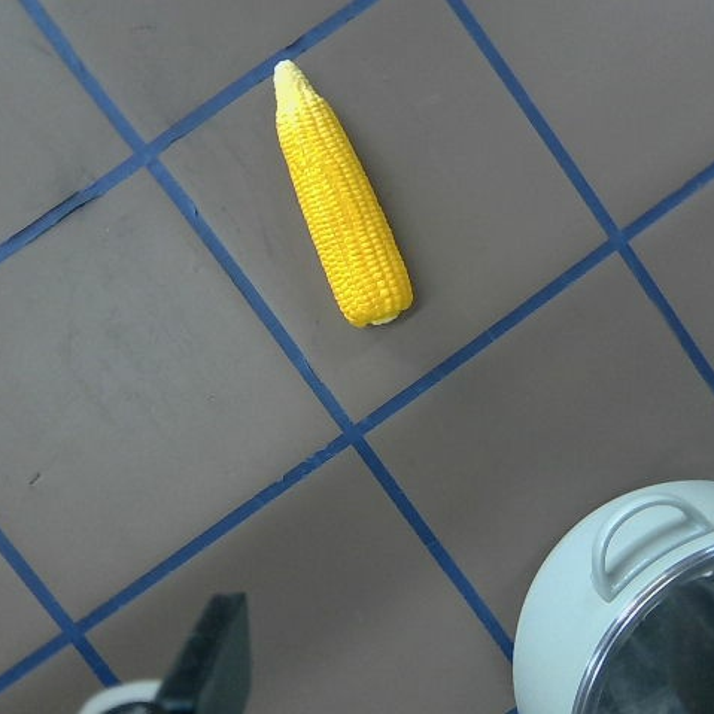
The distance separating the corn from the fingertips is thirty-one centimetres.
